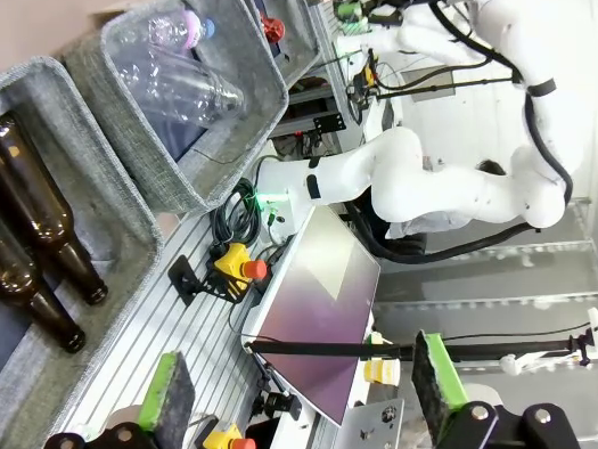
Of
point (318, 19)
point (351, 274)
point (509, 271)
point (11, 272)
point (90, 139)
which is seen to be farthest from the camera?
point (509, 271)

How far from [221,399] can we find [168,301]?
25.8cm

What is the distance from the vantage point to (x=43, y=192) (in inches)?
11.54

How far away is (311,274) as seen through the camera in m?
1.099

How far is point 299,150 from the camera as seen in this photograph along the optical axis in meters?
2.635

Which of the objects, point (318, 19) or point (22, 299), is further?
point (318, 19)

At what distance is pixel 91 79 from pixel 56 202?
122 mm

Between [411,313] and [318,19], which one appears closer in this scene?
[318,19]

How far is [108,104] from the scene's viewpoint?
35.0 cm

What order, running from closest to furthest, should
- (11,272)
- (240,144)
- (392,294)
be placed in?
(11,272) < (240,144) < (392,294)

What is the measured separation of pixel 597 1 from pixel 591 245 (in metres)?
2.078

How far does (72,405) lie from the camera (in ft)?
0.893

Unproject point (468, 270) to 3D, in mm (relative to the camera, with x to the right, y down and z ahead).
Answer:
(1503, 395, 3435)

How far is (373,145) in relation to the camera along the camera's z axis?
916mm

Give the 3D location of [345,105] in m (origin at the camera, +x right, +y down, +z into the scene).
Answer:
(0.240, -0.608, 2.046)

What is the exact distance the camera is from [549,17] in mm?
2355

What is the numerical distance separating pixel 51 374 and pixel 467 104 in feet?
10.664

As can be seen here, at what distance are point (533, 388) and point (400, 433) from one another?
2077 mm

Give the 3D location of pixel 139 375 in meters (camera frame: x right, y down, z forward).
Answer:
(-0.258, 0.243, 0.604)

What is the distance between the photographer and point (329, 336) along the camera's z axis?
3.482 feet

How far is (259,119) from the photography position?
0.600m

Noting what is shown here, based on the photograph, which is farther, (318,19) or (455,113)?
(455,113)

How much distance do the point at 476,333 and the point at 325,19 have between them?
2.531 m
